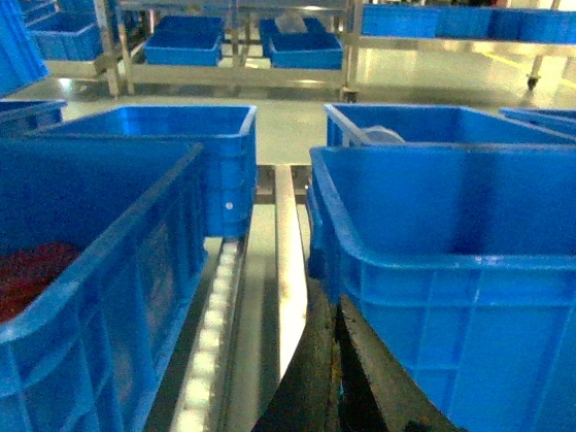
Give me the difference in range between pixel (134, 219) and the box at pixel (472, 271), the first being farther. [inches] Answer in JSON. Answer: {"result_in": 2.3}
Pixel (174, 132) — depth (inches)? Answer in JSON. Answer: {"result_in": 38.3}
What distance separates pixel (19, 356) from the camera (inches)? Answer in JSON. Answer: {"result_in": 7.1}
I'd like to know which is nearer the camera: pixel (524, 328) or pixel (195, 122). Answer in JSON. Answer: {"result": "pixel (524, 328)"}
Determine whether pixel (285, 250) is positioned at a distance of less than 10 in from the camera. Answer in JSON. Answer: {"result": false}
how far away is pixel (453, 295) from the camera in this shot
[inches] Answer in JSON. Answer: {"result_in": 9.7}
